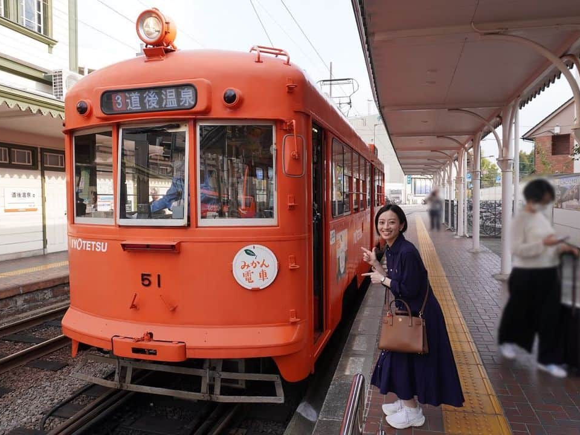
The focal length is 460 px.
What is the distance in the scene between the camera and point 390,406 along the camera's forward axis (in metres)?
3.55

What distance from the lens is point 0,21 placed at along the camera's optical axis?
10.7 metres

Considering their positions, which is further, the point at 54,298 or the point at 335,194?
the point at 54,298

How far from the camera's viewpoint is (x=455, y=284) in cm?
840

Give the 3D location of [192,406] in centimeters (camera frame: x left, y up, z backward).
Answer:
(90, -175, -426)

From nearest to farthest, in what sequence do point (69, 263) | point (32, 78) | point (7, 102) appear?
point (69, 263) → point (7, 102) → point (32, 78)

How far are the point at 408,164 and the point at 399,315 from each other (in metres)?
16.2

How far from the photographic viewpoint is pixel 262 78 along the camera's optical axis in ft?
11.9

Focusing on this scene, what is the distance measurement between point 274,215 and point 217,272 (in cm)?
64

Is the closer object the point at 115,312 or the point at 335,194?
the point at 115,312

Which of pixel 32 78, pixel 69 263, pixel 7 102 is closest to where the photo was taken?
pixel 69 263

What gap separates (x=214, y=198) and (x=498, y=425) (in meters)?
2.73

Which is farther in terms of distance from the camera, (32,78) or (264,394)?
(32,78)

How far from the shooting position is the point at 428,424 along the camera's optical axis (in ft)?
11.3

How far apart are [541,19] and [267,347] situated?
14.1 feet

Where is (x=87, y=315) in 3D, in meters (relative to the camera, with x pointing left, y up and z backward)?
(1.76, -0.85, -4.03)

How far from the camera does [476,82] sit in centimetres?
744

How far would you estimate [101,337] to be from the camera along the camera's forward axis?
3702mm

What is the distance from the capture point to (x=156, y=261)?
3.67 meters

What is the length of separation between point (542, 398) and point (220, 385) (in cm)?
267

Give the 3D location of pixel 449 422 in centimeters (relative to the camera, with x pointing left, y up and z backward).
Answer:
(-121, -155, -345)

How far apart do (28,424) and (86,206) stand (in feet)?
6.30

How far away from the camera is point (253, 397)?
11.5 ft
